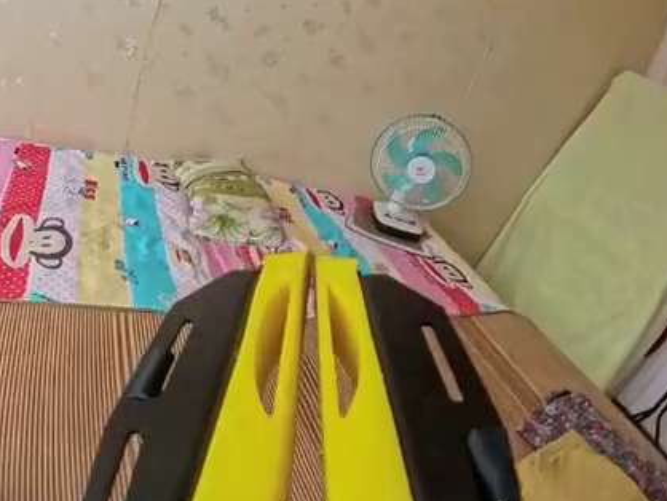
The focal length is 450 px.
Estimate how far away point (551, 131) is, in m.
2.082
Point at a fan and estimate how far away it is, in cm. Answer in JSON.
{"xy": [418, 165], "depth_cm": 161.1}
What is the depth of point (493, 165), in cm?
208.7
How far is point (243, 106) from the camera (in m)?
1.534
